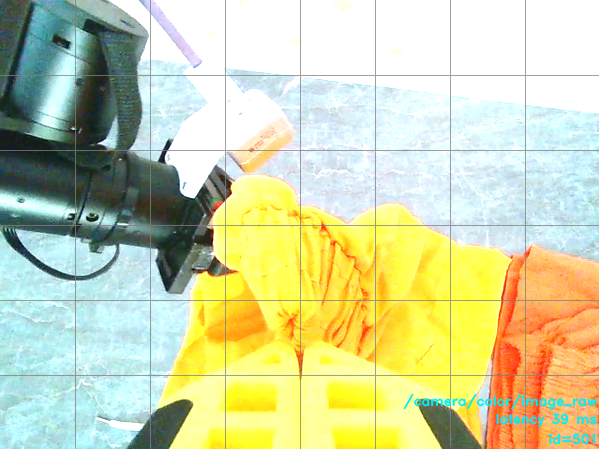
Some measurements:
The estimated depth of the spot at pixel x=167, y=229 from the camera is 224 millimetres.
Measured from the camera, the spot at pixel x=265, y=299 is 90 millimetres away.
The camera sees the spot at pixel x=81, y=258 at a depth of 448 millimetres.
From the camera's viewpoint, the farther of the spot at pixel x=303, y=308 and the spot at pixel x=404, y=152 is the spot at pixel x=404, y=152.
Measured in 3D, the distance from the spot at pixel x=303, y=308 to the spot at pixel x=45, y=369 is 439 millimetres.
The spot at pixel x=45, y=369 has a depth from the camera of 395 millimetres.
